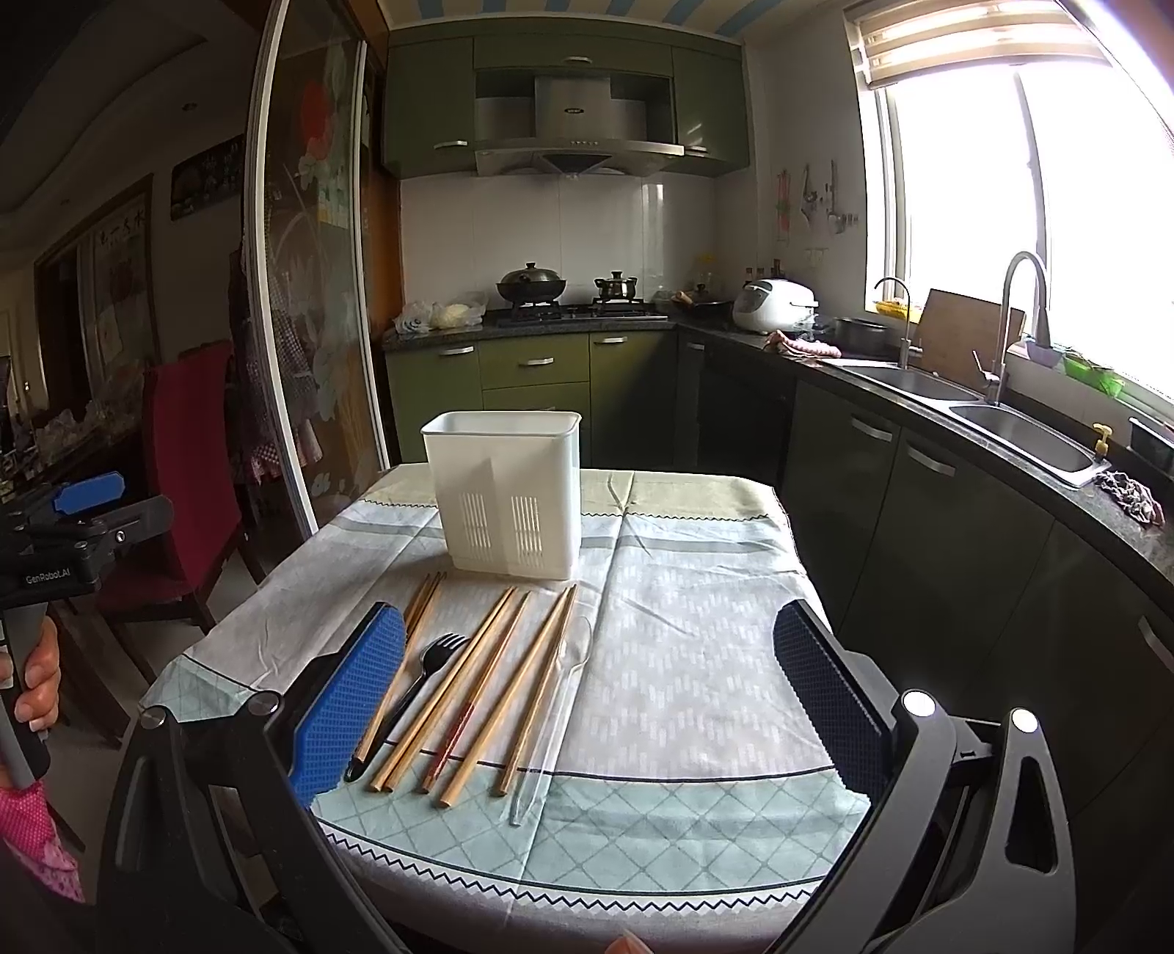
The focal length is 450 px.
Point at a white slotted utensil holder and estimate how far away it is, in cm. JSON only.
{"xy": [510, 494], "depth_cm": 41.2}
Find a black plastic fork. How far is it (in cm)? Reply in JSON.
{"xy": [411, 690], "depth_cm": 31.5}
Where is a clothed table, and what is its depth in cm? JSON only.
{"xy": [697, 661], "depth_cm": 34.7}
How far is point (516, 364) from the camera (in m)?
1.865
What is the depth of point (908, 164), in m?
1.042
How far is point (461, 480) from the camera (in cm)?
41.5
